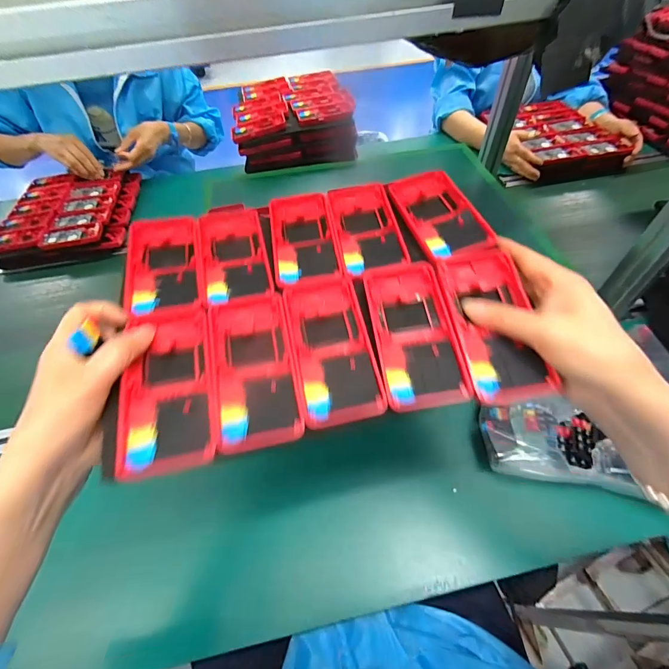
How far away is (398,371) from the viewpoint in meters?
0.271

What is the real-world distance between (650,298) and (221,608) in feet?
2.891

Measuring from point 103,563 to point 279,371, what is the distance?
39.8cm

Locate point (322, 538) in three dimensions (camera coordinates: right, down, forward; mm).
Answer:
(-21, 375, 641)

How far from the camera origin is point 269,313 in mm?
299

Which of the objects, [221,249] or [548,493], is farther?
[548,493]

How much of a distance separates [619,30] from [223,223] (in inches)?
14.45

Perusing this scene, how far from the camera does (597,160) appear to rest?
36.48 inches

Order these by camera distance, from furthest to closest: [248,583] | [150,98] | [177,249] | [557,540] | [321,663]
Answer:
1. [150,98]
2. [248,583]
3. [557,540]
4. [321,663]
5. [177,249]

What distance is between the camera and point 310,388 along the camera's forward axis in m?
0.265

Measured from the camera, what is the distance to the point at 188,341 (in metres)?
0.285

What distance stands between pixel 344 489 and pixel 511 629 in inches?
12.53

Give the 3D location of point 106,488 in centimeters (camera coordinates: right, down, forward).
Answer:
(-29.2, 19.7, 44.6)

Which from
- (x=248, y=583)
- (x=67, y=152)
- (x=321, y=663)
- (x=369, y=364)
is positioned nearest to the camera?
(x=369, y=364)

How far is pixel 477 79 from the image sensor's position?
3.464 ft

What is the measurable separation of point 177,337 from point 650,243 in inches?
25.12

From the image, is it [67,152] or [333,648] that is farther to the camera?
[67,152]

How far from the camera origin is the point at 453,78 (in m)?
1.075

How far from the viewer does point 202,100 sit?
1.156m

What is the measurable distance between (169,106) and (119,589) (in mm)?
1228

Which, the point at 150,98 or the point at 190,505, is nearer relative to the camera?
the point at 190,505

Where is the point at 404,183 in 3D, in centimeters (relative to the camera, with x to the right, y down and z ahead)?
(7.6, -16.4, 38.0)

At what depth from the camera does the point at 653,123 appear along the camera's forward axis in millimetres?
1010
